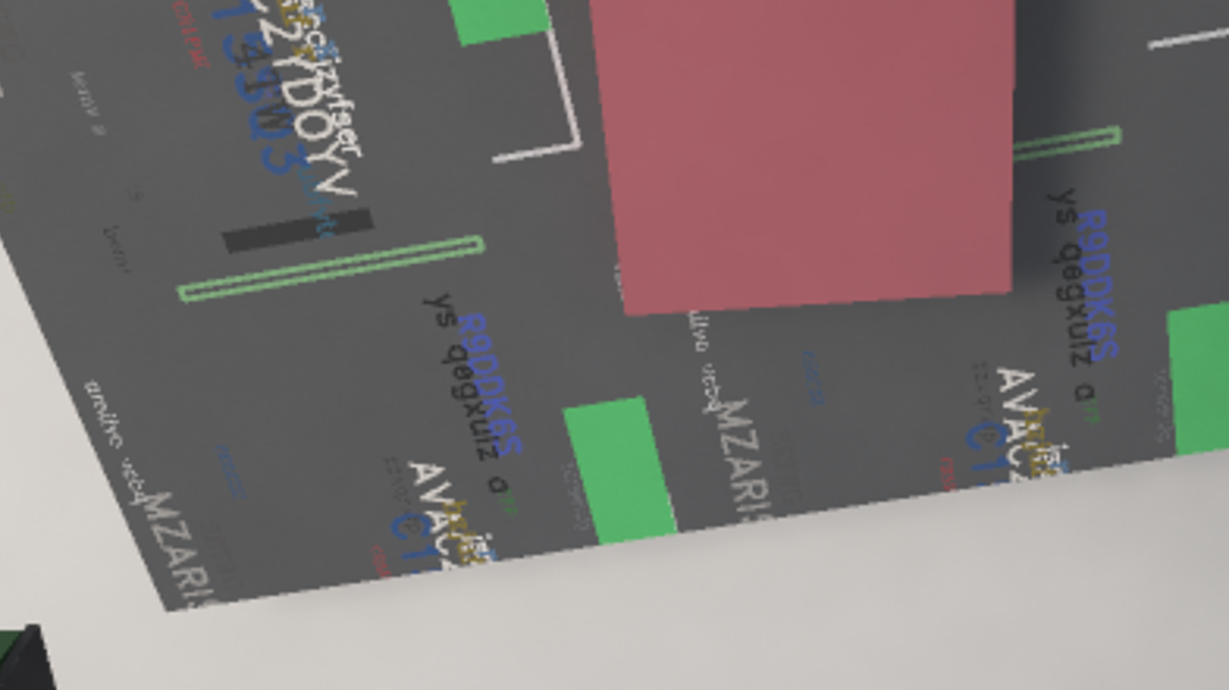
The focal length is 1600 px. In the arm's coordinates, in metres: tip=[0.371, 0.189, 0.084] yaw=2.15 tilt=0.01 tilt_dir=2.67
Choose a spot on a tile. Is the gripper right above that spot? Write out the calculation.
Tile: at (807, 101)
Going straight down, the gripper lands at: (740, 192)
Error right in the image ≈ 0.008 m
Error up in the image ≈ 0.012 m
Image right, in the arm's axes = (cos(yaw), sin(yaw)) = (cos(2.15), sin(2.15)) = (-0.547, 0.837)
Image up, in the arm's axes = (-sin(yaw), cos(yaw)) = (-0.837, -0.547)
Move = error right * image right + error up * image up = 0.008 * (-0.547, 0.837) + 0.012 * (-0.837, -0.547) = (-0.014, 0.000) m
Goal = tip + move = (0.371, 0.189) + (-0.014, 0.000) = (0.357, 0.189) m
Distance to move = sqrt((-0.014)^2 + 0.000^2) = 0.014 m
Lined up (within 0.02 m)? 0.014 < 0.02, so yes
